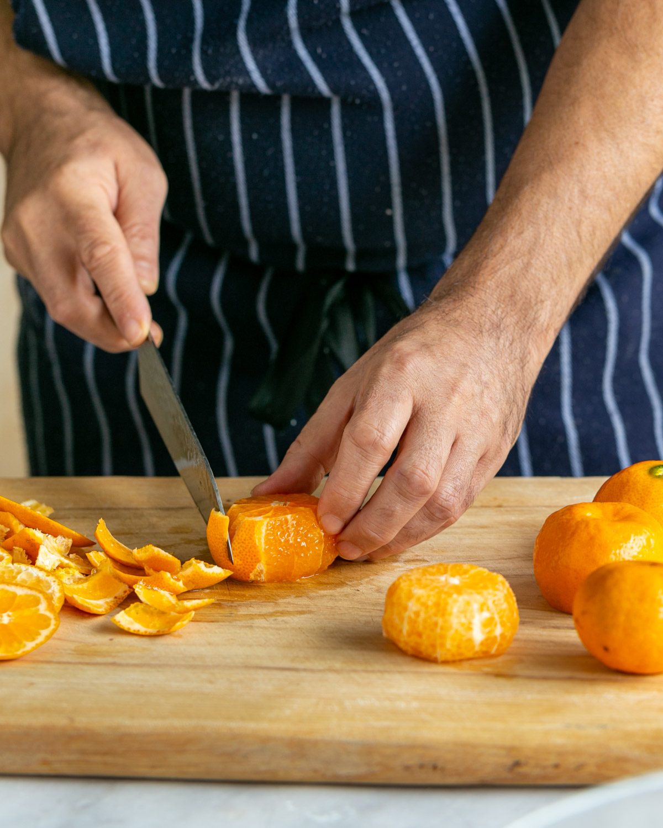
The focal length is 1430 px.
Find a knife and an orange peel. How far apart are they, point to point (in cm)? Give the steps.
Knife: at (177, 431), depth ≈ 71.9 cm
Orange peel: at (149, 620), depth ≈ 60.5 cm
Difference in the image plane ≈ 7.9 cm
Depth difference = 71.9 - 60.5 = 11.4 cm
Straight-line distance = √(difference in the image plane² + depth difference²) = √(7.9² + 11.4²) = 13.9 cm
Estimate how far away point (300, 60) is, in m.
0.774
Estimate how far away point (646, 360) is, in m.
0.874
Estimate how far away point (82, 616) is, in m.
0.620
